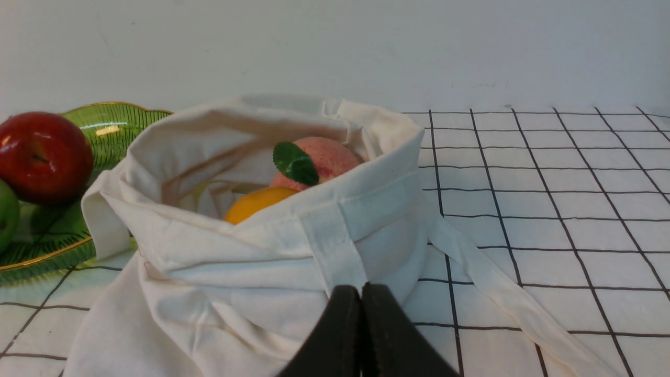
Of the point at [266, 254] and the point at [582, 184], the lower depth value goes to the point at [266, 254].
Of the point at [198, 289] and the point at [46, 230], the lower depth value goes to the point at [198, 289].
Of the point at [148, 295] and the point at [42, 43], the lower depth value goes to the point at [148, 295].
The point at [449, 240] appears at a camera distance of 37.5 cm.
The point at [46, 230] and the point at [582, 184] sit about 47.5 cm from each other.
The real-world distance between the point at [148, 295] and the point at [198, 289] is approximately 3.1 cm.
